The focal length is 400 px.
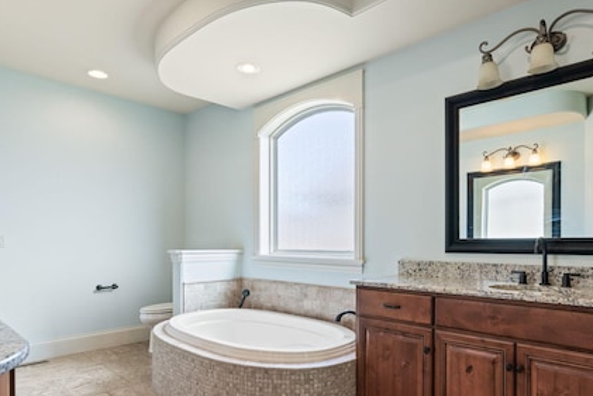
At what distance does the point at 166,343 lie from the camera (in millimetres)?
2670

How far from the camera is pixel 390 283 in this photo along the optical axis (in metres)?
2.09

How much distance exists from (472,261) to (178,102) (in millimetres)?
3442

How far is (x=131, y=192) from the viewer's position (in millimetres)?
4417

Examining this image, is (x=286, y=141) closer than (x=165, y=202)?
Yes

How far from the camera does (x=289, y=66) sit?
3.05 meters

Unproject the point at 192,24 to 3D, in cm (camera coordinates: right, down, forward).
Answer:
(-62, -103, 257)

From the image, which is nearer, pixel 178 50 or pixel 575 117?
pixel 575 117

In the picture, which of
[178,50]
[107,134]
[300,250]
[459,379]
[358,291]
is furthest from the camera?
[107,134]

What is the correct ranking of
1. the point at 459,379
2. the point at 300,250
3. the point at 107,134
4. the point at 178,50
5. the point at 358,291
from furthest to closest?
the point at 107,134, the point at 300,250, the point at 178,50, the point at 358,291, the point at 459,379

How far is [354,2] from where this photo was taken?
2353 mm

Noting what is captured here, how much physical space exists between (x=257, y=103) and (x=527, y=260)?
8.87 feet

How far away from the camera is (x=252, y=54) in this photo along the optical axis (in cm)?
287

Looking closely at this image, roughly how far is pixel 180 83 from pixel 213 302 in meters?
1.91

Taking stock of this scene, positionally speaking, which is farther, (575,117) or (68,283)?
(68,283)

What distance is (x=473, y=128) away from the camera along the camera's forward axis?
92.9 inches

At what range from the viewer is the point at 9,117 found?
372 centimetres

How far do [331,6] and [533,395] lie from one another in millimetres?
2153

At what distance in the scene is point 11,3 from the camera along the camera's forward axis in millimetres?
2722

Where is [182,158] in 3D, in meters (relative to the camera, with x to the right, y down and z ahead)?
(-1.32, -0.44, 4.84)

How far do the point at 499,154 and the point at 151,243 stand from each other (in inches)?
144

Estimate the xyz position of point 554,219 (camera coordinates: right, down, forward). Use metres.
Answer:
(1.36, 0.11, 2.02)

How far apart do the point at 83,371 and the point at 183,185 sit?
7.25ft
